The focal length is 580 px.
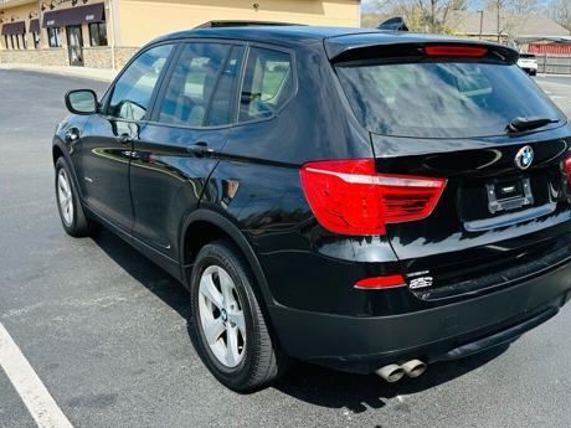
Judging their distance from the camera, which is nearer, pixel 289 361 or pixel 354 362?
pixel 354 362

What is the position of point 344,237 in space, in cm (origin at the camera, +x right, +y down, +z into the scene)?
(23, 9, 225)

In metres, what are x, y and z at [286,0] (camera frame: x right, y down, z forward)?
(0.05, -13.81, 37.06)

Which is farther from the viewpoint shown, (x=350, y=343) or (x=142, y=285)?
(x=142, y=285)

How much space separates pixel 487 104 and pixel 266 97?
1045 mm

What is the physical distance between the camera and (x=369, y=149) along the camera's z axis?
2.23m

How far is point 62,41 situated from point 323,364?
42.4 meters

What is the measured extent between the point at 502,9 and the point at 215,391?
51455 millimetres

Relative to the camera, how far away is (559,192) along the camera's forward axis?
9.21ft

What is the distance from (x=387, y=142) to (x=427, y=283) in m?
0.59

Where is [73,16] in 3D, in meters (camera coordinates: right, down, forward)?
(-12.93, -12.12, 36.15)

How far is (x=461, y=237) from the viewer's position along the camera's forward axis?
2.36 metres

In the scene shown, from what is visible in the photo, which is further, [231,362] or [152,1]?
[152,1]

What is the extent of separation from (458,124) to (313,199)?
73 cm

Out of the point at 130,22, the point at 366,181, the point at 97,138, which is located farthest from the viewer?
the point at 130,22

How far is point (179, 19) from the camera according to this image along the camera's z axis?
1307 inches

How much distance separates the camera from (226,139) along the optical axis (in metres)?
2.83

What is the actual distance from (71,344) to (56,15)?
40669 mm

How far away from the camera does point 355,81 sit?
8.06 ft

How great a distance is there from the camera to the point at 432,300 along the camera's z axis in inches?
90.5

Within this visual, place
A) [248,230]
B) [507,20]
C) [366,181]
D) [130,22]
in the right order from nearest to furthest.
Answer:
[366,181] → [248,230] → [130,22] → [507,20]

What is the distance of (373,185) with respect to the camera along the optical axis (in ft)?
7.25

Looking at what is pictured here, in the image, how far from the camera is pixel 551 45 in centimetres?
5369
